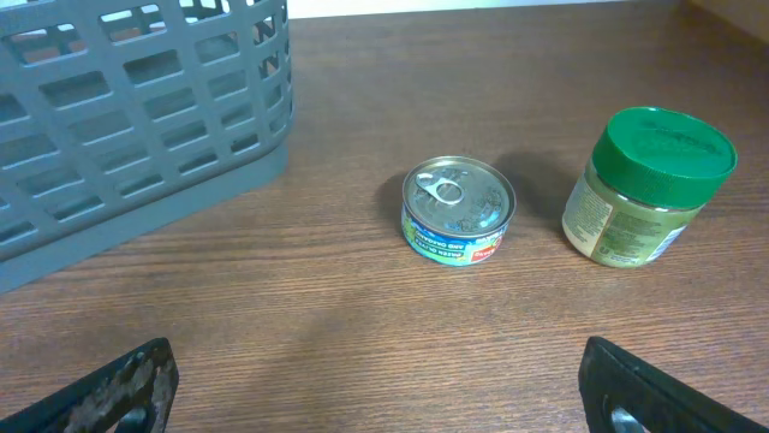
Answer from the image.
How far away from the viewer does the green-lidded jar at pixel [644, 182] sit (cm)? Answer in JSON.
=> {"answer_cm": 21}
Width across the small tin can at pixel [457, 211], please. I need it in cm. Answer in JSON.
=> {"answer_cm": 7}
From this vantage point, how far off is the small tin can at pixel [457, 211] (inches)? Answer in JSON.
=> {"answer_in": 10}
